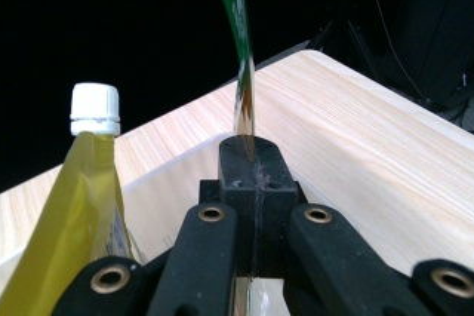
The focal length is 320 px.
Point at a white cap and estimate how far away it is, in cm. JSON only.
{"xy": [97, 109], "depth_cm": 13.4}
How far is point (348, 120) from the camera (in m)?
0.377
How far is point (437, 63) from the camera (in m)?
1.127
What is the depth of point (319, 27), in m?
1.267
